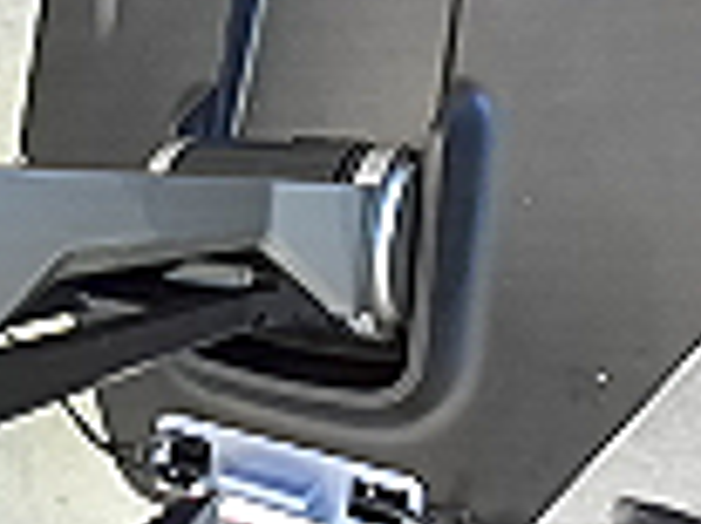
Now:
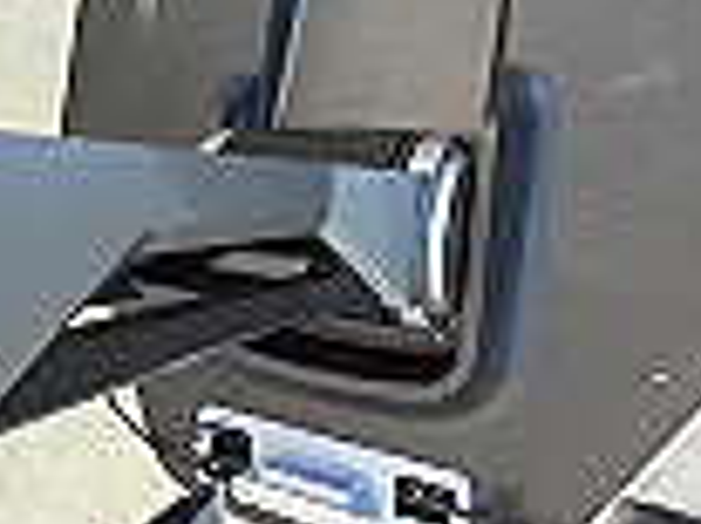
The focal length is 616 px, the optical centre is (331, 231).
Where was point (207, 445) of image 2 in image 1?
[166, 452]
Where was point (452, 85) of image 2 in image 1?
[405, 94]
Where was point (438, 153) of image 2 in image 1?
[384, 165]
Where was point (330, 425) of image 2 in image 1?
[288, 432]
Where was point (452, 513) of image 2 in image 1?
[405, 517]
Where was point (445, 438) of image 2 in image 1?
[398, 443]
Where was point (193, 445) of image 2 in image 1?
[153, 453]
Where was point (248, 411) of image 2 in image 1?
[206, 418]
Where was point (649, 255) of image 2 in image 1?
[590, 261]
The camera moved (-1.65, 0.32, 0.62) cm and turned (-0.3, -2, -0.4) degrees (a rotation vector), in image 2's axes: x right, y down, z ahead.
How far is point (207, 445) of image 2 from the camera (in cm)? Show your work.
Same point in image 1: (166, 452)
Lens distortion: small
With the camera's turn undone = (166, 452) rotated by (0.3, 2, 0.4) degrees = (188, 445)
Shift in x = 188 - 207 = -19 px
Pixels from centre = 188 - 331 = -143 px
Depth = (focal length * move right - pixels from centre * move ahead) / shift = (616 * (-1.65) - (-143) * 0.62) / (-19) = (-1016.4 - (-88.66)) / (-19) = -927.74 / (-19) = 48.8 cm
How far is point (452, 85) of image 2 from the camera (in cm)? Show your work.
Same point in image 1: (405, 94)
Lens distortion: small
With the camera's turn undone = (405, 94) rotated by (0.3, 2, 0.4) degrees = (428, 91)
Shift in x = 428 - 452 = -24 px
Pixels from centre = 428 - 331 = 97 px
Depth = (focal length * move right - pixels from centre * move ahead) / shift = (616 * (-1.65) - 97 * 0.62) / (-24) = (-1016.4 - 60.14) / (-24) = -1076.54 / (-24) = 44.9 cm
